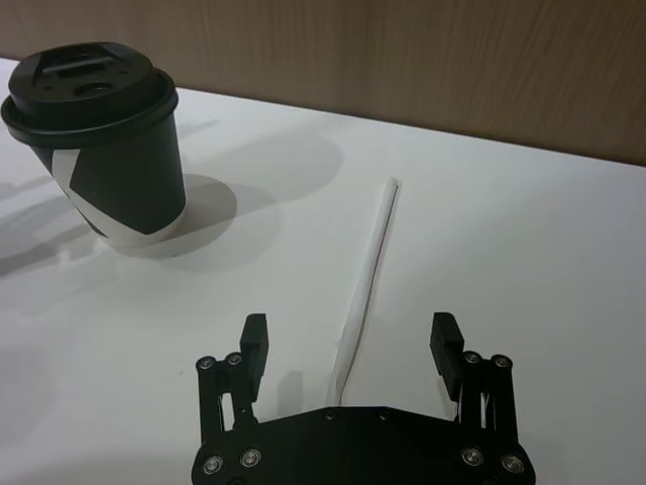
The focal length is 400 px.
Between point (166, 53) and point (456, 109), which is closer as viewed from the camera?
point (456, 109)

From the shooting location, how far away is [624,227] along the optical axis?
11.80 inches

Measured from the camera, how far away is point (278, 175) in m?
0.336

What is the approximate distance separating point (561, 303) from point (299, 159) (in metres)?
0.232

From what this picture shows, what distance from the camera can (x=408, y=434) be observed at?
0.108 m

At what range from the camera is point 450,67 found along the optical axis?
0.344m

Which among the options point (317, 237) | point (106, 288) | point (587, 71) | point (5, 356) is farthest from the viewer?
point (587, 71)

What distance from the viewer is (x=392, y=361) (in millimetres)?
217

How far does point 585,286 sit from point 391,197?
147 millimetres

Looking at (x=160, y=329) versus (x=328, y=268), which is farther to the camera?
(x=328, y=268)

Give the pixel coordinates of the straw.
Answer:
[368,278]

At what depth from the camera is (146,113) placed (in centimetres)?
21.1

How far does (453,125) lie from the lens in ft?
1.249

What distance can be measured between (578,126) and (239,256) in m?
0.309

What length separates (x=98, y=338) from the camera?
0.726 feet

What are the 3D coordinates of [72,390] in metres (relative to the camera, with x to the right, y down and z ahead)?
(-0.130, 0.076, 0.201)

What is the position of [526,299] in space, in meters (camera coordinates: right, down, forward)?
(0.127, 0.036, 0.248)

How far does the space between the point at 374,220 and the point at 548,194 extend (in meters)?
0.151
